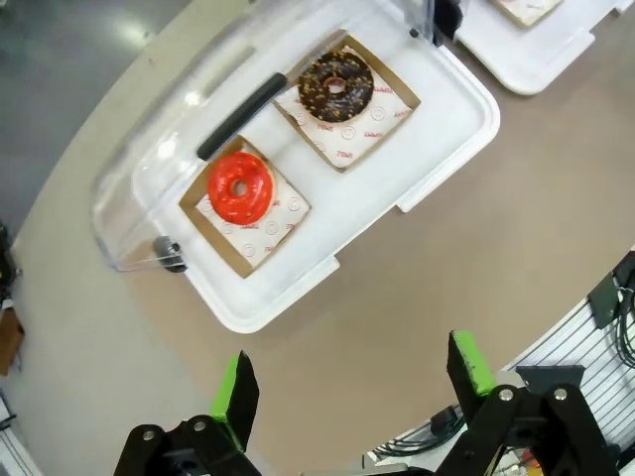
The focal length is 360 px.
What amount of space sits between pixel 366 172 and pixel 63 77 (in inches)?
82.89

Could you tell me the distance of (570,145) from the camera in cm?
37.8

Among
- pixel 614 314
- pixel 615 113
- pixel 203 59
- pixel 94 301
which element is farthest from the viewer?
pixel 94 301

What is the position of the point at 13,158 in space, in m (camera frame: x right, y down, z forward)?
(-2.026, -0.568, 1.738)

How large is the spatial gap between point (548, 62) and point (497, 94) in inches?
3.59

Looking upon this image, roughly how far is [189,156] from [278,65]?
0.241 metres

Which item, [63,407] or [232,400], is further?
[63,407]

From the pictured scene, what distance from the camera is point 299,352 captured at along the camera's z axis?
480 mm

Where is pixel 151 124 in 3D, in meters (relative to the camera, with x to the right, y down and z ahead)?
(-0.162, -0.116, 0.314)

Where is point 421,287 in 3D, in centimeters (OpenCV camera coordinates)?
(13.2, 5.5, 43.8)

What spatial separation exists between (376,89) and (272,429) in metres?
0.509

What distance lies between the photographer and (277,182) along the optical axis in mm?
445

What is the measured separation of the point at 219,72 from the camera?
11.20 inches

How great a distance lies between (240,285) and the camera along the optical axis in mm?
475

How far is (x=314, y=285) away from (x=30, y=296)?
215.2 cm

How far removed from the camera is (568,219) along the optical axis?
0.388m

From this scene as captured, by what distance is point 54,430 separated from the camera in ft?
5.905

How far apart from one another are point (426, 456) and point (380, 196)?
0.475 meters

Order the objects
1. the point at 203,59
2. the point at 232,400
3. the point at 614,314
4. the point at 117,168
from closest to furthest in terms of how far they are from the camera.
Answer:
the point at 232,400
the point at 203,59
the point at 117,168
the point at 614,314

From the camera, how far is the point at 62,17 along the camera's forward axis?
1472 mm

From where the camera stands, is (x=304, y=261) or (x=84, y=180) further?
(x=84, y=180)

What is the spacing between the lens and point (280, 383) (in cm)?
49.1

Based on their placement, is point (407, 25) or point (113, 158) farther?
point (407, 25)
